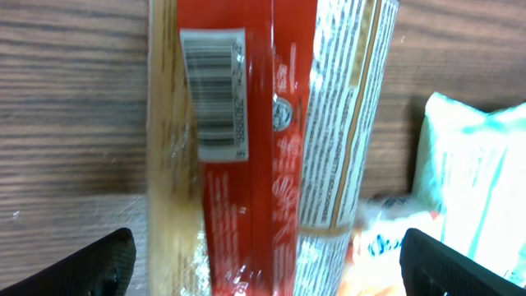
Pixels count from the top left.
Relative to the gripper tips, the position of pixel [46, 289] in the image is lower.
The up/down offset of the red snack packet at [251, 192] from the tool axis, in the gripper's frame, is 28mm up.
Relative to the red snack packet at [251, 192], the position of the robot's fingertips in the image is lower.
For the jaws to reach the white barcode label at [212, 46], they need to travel 11mm left, 66mm up and 2mm back.
